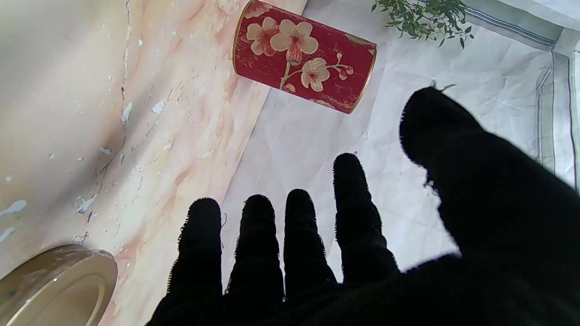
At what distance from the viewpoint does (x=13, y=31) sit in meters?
0.097

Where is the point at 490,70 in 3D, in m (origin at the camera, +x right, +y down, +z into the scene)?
(0.527, -0.241, 0.660)

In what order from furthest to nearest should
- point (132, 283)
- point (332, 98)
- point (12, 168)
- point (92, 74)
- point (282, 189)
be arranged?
point (282, 189) → point (332, 98) → point (132, 283) → point (92, 74) → point (12, 168)

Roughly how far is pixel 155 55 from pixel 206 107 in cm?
11.7

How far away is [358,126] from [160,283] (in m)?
0.496

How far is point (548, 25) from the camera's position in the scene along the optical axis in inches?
28.46

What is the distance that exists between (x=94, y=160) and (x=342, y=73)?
0.847ft

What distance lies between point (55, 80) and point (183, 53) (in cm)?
11.4

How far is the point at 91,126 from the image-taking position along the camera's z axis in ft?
0.481

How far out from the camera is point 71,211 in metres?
0.152

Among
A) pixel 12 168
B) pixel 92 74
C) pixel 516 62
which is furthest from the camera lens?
pixel 516 62

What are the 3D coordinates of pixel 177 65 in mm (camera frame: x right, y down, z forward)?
(-102, -82, 214)

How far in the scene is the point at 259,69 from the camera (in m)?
0.317

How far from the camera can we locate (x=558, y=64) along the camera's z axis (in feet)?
2.215

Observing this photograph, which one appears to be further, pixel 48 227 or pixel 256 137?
pixel 256 137

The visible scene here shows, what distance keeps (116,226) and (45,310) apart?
71 millimetres

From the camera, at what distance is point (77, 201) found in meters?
0.154

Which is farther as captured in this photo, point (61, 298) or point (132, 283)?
point (132, 283)

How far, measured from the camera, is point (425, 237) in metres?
0.495

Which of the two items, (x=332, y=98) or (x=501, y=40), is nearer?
(x=332, y=98)

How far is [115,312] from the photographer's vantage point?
0.234m

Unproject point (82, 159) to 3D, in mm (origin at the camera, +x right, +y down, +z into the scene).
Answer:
(-128, 0, 148)

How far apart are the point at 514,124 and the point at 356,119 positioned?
1.293ft
